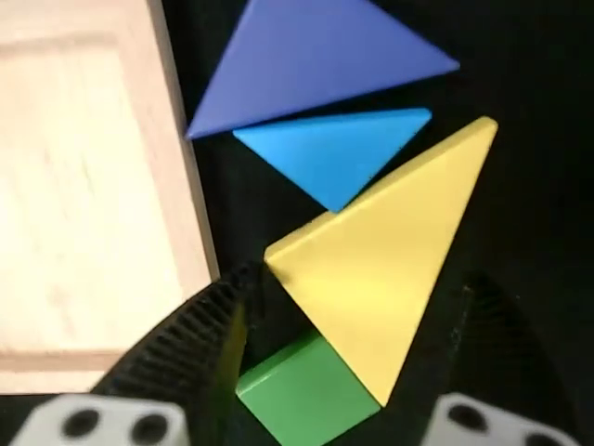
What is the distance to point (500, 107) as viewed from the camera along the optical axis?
11.0 cm

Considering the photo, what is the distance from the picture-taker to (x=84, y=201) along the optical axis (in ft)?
0.41

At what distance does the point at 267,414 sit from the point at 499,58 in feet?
0.43

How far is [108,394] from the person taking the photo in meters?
0.08

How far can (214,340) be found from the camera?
98 mm

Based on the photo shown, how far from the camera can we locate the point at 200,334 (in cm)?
9.9

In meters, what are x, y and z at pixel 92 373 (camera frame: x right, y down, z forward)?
(-0.071, 0.056, 0.151)

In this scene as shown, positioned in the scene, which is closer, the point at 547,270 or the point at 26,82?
the point at 26,82

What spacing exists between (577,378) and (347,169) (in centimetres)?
12.0

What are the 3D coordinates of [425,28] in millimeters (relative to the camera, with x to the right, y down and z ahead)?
(32, -46, 103)

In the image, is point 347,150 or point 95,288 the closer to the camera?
point 347,150

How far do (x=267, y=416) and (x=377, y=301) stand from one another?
2.37 inches

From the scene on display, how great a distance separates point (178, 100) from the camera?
4.37 inches

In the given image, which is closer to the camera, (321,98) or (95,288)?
(321,98)

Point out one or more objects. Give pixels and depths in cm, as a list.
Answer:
- yellow triangle (390, 260): 12.1 cm

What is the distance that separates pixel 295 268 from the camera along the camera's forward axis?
0.12 metres

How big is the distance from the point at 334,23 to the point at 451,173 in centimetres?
4.7

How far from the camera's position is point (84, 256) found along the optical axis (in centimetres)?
13.2
